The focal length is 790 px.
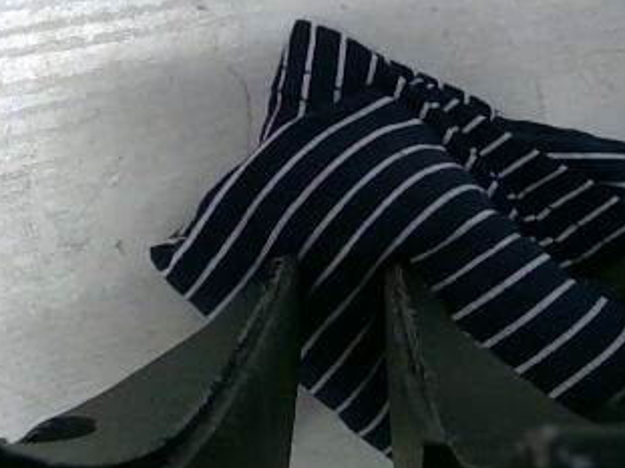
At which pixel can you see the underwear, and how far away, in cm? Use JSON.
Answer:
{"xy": [396, 183], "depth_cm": 14.8}

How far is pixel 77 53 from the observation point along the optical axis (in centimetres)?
15.9

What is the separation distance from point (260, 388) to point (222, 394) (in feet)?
0.036

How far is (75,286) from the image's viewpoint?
16.6 cm

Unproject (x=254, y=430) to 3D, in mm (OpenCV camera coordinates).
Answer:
(-6, 22, 91)

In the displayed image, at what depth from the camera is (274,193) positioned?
0.152 m

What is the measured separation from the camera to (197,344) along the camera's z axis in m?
0.102

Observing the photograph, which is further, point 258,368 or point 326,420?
point 326,420

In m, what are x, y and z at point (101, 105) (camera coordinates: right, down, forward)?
(-0.042, -0.026, 0.162)

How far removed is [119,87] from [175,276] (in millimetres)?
40

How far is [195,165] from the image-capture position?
0.167m

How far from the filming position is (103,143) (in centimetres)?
16.3

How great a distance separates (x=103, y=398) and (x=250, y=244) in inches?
2.77

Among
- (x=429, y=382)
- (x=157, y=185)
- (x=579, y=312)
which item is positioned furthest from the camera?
(x=157, y=185)

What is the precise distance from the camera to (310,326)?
155 millimetres

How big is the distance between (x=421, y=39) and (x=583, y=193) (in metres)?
0.050

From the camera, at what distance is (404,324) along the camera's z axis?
0.358 feet
